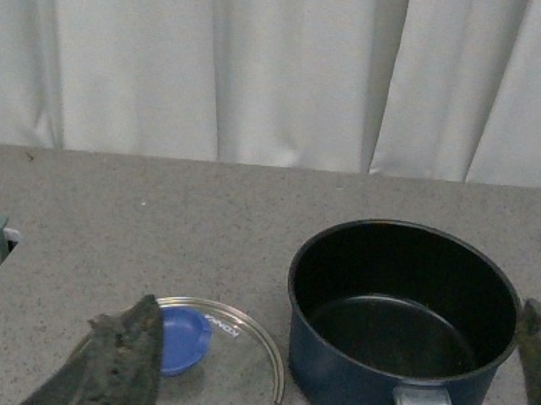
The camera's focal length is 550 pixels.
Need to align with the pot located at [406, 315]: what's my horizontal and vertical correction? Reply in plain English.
The sideways and vertical offset from the gripper's axis to the pot is 98mm right and 256mm down.

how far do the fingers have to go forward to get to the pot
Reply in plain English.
Looking down the gripper's axis, the fingertips are behind the pot by 301mm.

